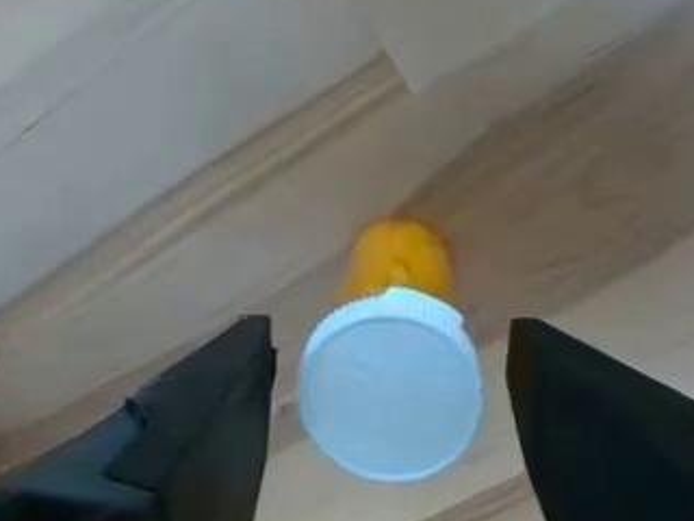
[request] Are my fingertips within 3cm of the white cap?
(1) Yes (2) No
[reply] (1) Yes
